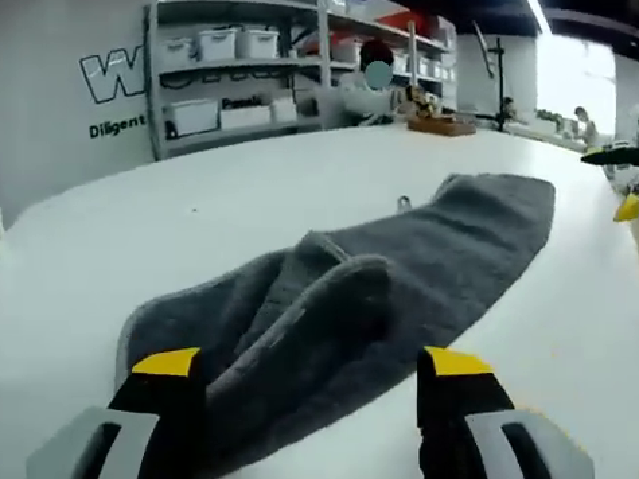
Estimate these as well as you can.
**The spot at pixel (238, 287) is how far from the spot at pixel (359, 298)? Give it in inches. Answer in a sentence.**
Taking depth into account, the spot at pixel (359, 298) and the spot at pixel (238, 287) are 4.2 inches apart.

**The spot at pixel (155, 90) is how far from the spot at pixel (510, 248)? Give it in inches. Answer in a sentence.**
Taking depth into account, the spot at pixel (510, 248) and the spot at pixel (155, 90) are 81.7 inches apart.

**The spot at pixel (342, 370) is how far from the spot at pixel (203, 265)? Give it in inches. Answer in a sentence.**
Taking depth into account, the spot at pixel (203, 265) and the spot at pixel (342, 370) are 7.4 inches apart.

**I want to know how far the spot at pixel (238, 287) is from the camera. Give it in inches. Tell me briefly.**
The depth of the spot at pixel (238, 287) is 8.7 inches.

